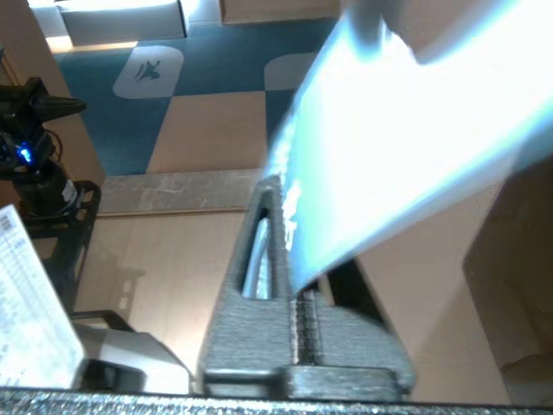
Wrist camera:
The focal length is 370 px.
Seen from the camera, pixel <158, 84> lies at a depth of 7.4 feet.
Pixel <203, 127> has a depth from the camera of 6.1 feet.
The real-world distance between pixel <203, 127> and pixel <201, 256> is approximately 2.8 feet.
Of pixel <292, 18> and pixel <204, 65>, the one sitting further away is pixel <292, 18>.
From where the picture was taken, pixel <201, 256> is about 4.2 feet away.
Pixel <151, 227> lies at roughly 4.5 feet from the camera.
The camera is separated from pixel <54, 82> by 4.0 feet.
